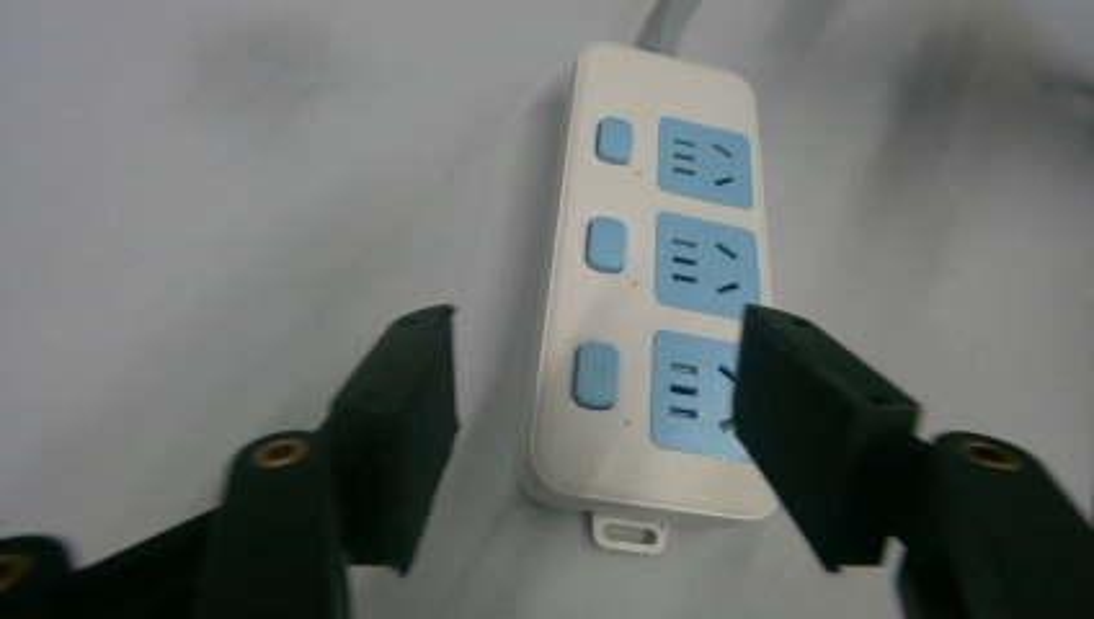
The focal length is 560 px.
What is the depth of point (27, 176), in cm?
18.0
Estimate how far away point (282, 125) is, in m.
0.206
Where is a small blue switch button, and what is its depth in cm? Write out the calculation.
Pixel: (597, 354)
Endpoints: (596, 341), (596, 408)
Apparent size = 408 − 341 = 67 px
Physical size ≈ 1.9 cm
Distance = focal length × physical size ÷ apparent size = 560 × 1.9 ÷ 67 = 15.9 cm
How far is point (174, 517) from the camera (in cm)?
14.9
